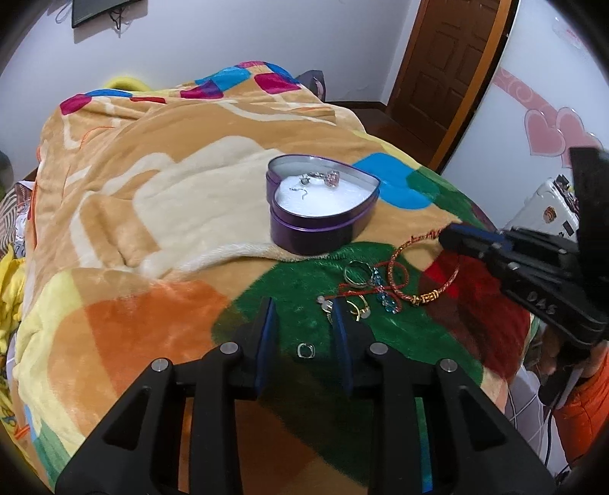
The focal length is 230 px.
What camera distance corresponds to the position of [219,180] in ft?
0.717

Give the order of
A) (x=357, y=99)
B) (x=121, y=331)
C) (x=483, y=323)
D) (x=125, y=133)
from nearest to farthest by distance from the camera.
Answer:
(x=121, y=331) < (x=483, y=323) < (x=125, y=133) < (x=357, y=99)

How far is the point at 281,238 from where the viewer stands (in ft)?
0.543

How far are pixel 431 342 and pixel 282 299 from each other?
0.356 feet

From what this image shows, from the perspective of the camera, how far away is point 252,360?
2.94 inches

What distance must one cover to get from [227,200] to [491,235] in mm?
226

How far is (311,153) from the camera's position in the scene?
260 millimetres

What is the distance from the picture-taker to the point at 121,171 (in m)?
0.197

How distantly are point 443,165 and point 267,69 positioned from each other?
0.988 m

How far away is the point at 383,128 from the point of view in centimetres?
164.5

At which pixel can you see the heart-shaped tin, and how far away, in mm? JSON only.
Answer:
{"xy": [324, 205], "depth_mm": 185}

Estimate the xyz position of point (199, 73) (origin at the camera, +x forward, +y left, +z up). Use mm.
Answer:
(945, 588, 957)

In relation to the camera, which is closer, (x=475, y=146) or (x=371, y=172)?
(x=371, y=172)

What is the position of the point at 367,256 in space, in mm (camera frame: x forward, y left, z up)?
(175, -48, -8)

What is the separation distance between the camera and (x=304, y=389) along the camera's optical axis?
0.112 m

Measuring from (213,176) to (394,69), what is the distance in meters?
2.150

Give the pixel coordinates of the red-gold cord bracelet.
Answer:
(423, 266)

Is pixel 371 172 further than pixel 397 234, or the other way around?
pixel 371 172

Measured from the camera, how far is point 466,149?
87.9 centimetres
